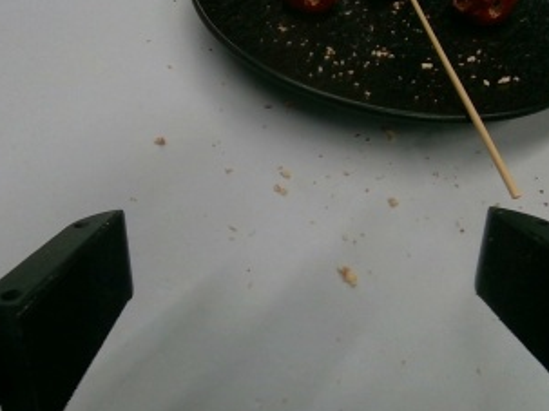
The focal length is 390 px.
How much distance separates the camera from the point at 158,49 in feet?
0.64

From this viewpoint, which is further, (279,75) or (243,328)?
(279,75)

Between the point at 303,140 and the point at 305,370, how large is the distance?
9.2 centimetres

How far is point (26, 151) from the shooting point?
0.513 ft

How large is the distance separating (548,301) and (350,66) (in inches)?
5.12

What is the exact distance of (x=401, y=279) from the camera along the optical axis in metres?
0.14

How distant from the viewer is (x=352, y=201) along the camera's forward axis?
0.15 metres

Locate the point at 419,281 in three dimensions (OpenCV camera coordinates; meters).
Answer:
(0.050, 0.026, 0.137)

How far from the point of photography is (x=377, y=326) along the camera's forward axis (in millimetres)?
128

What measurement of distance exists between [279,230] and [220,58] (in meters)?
0.10

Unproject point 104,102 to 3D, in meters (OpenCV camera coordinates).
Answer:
(-0.076, -0.046, 0.173)

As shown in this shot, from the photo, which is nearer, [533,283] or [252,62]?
[533,283]

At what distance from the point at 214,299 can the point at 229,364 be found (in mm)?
21

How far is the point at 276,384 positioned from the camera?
0.12 m

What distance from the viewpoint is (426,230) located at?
0.485 feet

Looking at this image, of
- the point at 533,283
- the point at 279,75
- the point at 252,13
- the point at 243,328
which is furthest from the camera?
the point at 252,13

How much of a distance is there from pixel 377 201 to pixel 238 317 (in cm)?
6.9

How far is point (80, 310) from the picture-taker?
0.07 meters

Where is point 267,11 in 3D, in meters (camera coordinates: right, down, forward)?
(-0.004, -0.096, 0.194)

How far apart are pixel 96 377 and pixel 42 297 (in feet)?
0.22

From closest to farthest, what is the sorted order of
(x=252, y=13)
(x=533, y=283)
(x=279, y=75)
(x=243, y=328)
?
1. (x=533, y=283)
2. (x=243, y=328)
3. (x=279, y=75)
4. (x=252, y=13)

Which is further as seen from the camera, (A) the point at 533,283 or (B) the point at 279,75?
(B) the point at 279,75

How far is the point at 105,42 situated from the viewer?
195 millimetres
